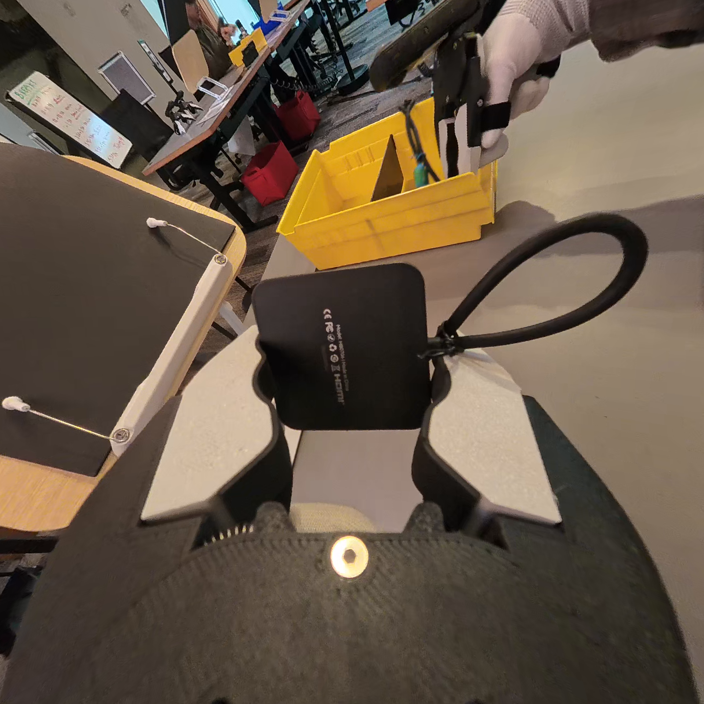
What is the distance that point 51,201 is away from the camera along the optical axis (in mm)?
306

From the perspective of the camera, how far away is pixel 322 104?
333.8 centimetres

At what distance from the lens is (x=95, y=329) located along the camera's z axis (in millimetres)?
272

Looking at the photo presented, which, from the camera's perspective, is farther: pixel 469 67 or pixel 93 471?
pixel 469 67

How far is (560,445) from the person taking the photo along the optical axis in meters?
0.07

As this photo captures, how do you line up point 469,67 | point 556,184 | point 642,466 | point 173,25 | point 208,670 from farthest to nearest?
point 173,25 → point 556,184 → point 469,67 → point 642,466 → point 208,670

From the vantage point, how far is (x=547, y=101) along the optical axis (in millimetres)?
468

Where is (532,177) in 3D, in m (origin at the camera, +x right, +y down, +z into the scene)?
(0.248, -0.240, 0.407)

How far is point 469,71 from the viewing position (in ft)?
0.95

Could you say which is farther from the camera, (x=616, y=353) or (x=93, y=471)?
(x=616, y=353)

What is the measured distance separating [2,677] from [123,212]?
2.39 meters

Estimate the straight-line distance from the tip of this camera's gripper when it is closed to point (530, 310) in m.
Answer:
0.26

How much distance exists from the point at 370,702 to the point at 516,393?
0.250 feet

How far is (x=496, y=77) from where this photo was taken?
0.29 meters

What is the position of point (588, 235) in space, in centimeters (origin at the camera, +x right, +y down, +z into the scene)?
(26.4, -13.0, 32.9)

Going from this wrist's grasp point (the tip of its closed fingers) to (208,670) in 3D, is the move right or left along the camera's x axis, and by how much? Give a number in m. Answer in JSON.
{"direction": "left", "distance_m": 0.019}

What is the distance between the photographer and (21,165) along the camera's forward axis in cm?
31.4

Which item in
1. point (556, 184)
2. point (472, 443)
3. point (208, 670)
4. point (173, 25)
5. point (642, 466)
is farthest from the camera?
point (173, 25)

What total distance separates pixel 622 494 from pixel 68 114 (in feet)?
6.16

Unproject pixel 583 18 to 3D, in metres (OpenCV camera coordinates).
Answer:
(0.204, -0.295, 0.261)

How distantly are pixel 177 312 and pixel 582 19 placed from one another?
45.8cm

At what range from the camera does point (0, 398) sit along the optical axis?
0.773 feet

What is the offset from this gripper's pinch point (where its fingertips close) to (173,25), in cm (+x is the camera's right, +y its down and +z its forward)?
(-105.6, -192.7, 160.8)

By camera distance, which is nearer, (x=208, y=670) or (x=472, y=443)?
(x=208, y=670)

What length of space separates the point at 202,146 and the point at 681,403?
8.693ft

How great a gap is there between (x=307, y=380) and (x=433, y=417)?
51 millimetres

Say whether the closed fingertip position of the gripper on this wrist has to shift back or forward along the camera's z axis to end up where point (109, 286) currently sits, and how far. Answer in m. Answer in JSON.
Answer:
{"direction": "forward", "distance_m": 0.146}
